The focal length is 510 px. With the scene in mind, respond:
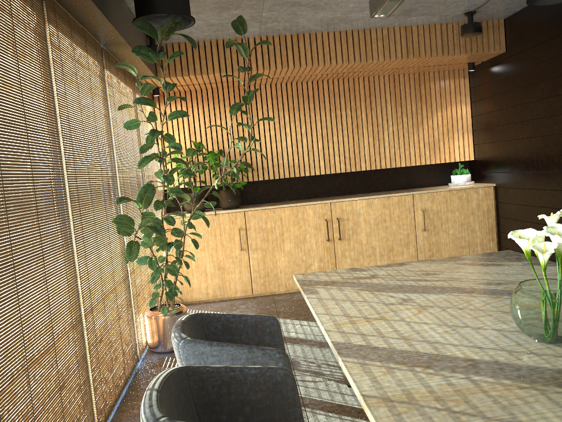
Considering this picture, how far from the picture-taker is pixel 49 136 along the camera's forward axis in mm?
3195

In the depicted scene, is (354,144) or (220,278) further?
(354,144)

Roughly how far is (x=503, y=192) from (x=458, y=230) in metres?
0.83

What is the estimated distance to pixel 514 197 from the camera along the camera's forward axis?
7.01 meters

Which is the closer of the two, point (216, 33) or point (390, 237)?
point (216, 33)

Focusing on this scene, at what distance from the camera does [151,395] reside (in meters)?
1.99

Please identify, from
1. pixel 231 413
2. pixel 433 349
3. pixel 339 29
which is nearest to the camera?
pixel 433 349

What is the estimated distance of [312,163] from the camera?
7877 mm

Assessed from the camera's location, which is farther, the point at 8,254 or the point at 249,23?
the point at 249,23

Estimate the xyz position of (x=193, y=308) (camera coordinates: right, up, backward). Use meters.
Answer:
(-1.20, -1.33, -7.00)

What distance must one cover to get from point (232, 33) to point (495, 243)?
15.7 ft

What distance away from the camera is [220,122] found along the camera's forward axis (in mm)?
7916

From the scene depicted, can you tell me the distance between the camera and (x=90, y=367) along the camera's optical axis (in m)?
3.57

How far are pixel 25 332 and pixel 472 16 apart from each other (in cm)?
604

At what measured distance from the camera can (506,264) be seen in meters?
3.70

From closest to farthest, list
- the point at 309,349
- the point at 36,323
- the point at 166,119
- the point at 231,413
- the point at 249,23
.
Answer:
the point at 231,413
the point at 36,323
the point at 309,349
the point at 249,23
the point at 166,119

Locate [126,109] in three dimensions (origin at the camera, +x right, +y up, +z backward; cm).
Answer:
(-170, 111, -564)

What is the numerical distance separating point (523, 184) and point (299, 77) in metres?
3.39

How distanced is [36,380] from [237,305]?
171 inches

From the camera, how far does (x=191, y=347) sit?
2.67 meters

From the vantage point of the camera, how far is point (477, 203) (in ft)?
24.7

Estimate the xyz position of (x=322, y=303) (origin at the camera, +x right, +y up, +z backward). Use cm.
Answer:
(25, -56, -312)

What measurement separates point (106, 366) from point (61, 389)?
3.12 feet
